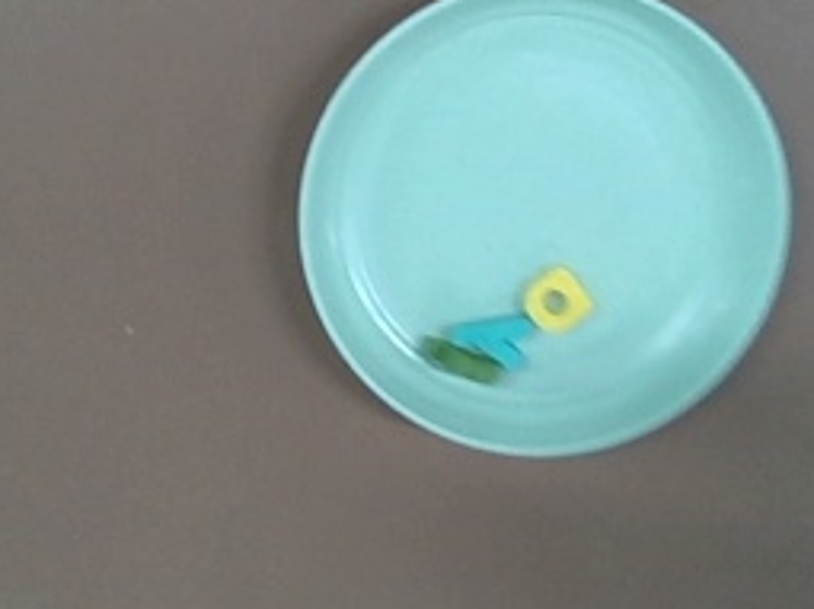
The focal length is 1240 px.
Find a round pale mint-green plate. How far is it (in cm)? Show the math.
Location: (547, 119)
Opposite edges: (301, 215), (790, 215)
Apparent size = 790 − 301 = 489 px
Actual size ≈ 19.8 cm
Distance = focal length × actual size ÷ apparent size = 1240 × 19.8 ÷ 489 = 50.2 cm
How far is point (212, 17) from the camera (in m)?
0.514
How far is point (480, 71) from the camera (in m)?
0.510
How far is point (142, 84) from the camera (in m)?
0.519
